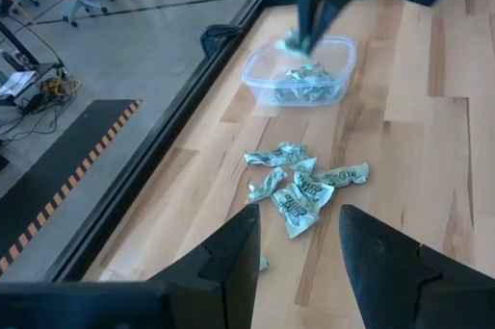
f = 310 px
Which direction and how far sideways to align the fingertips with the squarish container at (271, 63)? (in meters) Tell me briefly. About 0.014 meters left.
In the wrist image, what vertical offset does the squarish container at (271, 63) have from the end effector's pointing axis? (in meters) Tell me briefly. 0.037 meters up in the wrist view.
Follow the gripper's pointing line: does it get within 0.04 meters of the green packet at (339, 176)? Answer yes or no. No.
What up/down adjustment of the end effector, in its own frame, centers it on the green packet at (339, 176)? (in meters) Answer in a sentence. Shift 0.066 meters down.
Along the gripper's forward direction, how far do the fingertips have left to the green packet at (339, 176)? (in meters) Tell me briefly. 0.200 meters.
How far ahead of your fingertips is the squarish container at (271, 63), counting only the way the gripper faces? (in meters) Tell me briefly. Around 0.413 meters to go.
